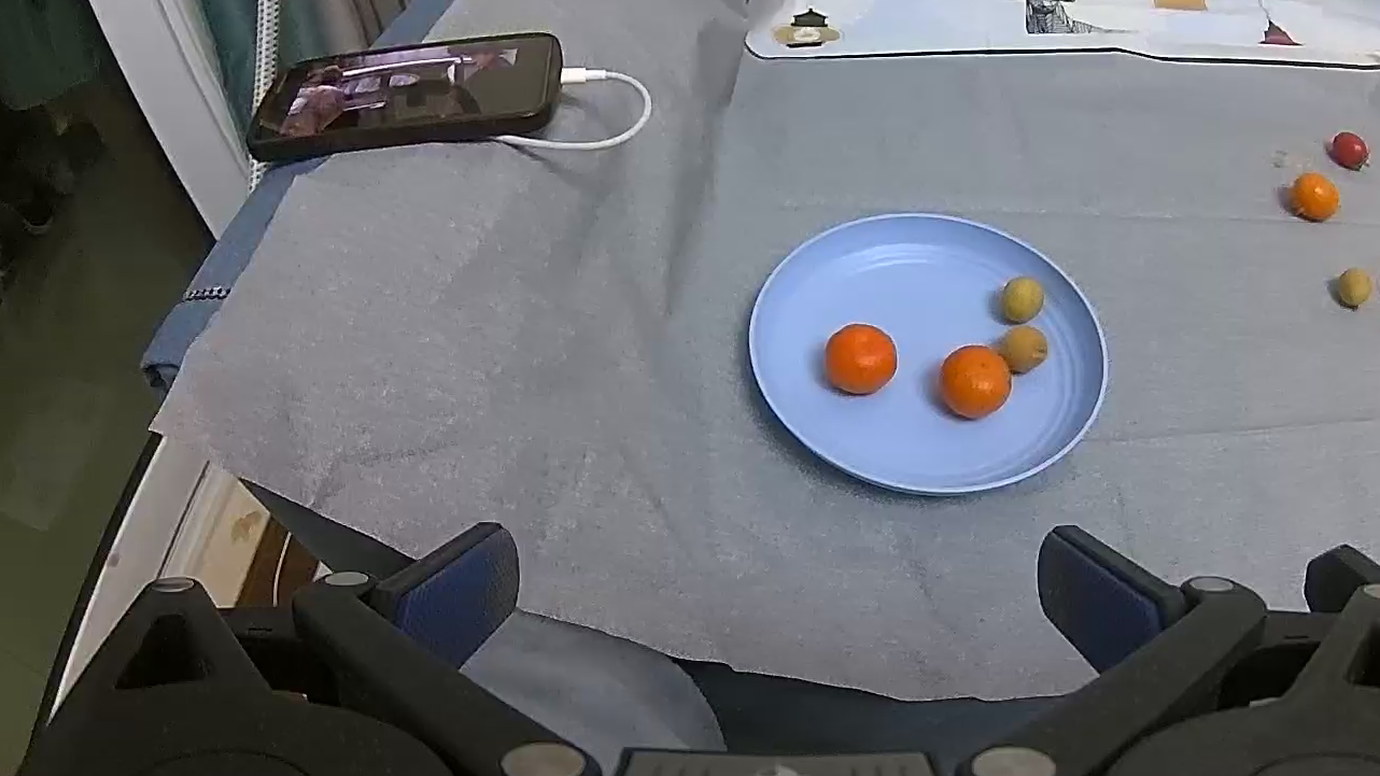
[request] left or right: which way does the light blue plate located at (923, 277) go to reach the grey cloth located at (456, 335)?
(1) right
(2) left
[reply] 2
[request] Is the grey cloth located at (456, 335) farther from the camera than the light blue plate located at (923, 277)? Choose farther if so, closer if not.
(1) closer
(2) farther
[reply] 1
[request] Hey, can you tell me if the orange fruit located at (857, 354) is wider than 0.09 m?
(1) No
(2) Yes
[reply] 1
[request] Which side of the image would the black phone move toward on its way to the orange fruit located at (857, 354), the left or the right?
(1) left
(2) right
[reply] 2
